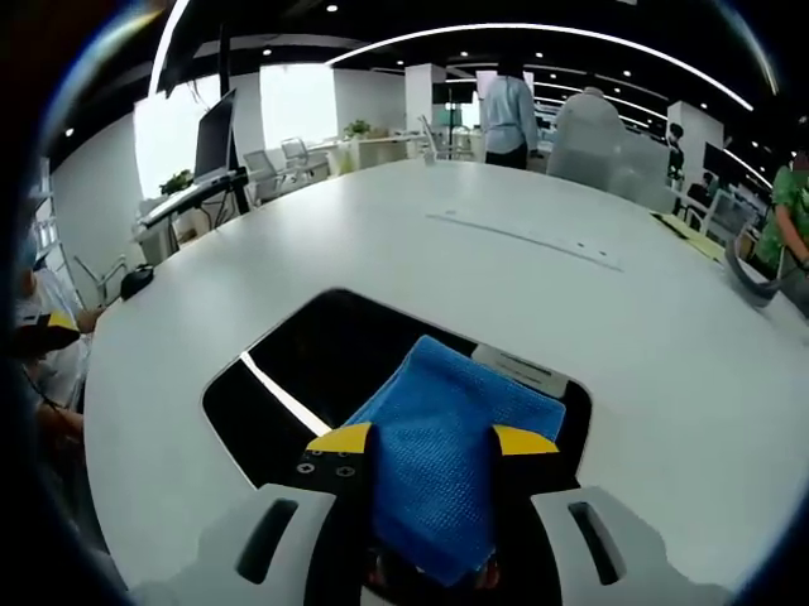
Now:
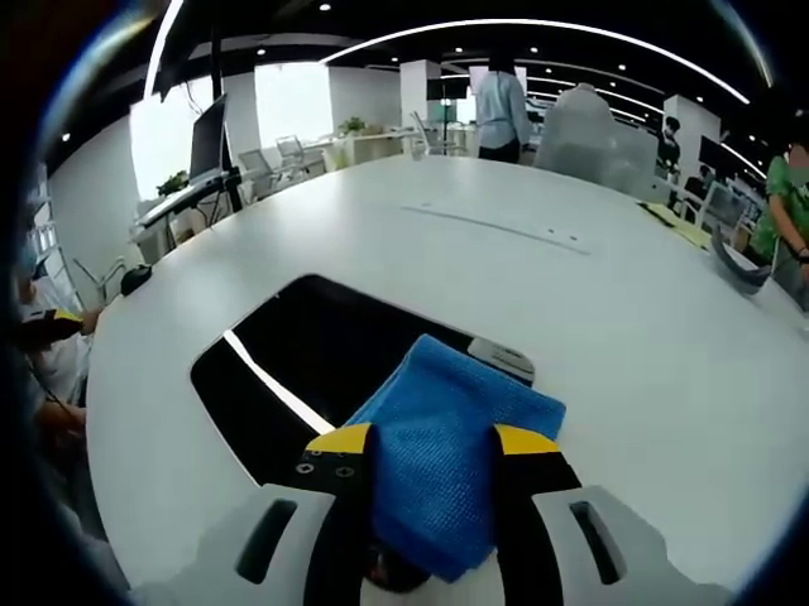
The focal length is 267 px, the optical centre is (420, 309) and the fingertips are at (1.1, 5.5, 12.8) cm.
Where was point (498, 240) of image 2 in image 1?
[511, 248]
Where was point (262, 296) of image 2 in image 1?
[268, 302]
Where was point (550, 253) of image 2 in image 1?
[564, 263]
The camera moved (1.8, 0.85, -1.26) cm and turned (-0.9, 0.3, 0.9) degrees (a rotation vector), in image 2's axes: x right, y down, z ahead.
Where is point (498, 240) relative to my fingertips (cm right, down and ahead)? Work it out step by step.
Match in image 1: (511, 248)
Lens distortion: too large to triangulate
Estimated depth ≈ 30.8 cm
Right of the camera ≈ 9.5 cm
Down from the camera ≈ -8.4 cm
Offset = (right, down, depth) - fingertips = (9.5, -8.4, 30.8) - (1.1, 5.5, 12.8) = (8.4, -13.9, 18.0) cm
Between the fingers? no
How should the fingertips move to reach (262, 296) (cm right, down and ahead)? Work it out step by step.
Match in image 1: (268, 302)
Lens distortion: too large to triangulate
Estimated depth ≈ 24.2 cm
Right of the camera ≈ -16.5 cm
Down from the camera ≈ -1.4 cm
Offset = (right, down, depth) - fingertips = (-16.5, -1.4, 24.2) - (1.1, 5.5, 12.8) = (-17.6, -6.9, 11.4) cm
Between the fingers? no
